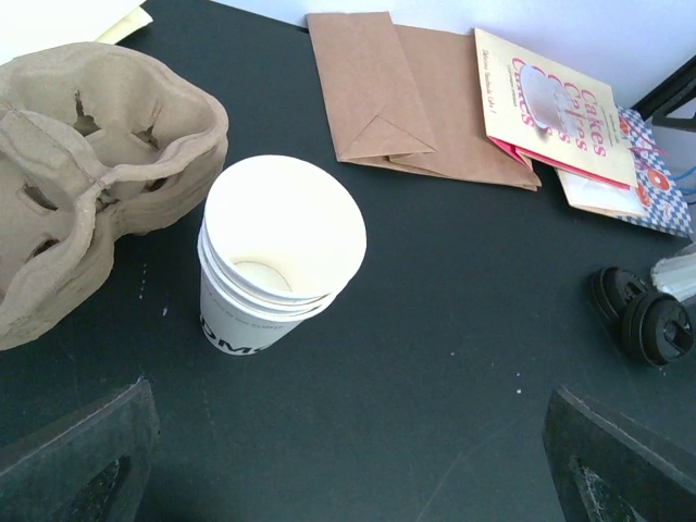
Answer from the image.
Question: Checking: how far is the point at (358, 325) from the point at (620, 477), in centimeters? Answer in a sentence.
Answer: They're about 31.5 centimetres apart.

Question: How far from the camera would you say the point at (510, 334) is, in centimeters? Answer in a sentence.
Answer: That's 45.0 centimetres.

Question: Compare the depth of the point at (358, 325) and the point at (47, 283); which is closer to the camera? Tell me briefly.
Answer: The point at (47, 283), I think.

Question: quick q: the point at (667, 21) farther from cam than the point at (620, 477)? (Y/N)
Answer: Y

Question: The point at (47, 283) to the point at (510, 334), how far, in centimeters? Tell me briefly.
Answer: Roughly 40.5 centimetres.

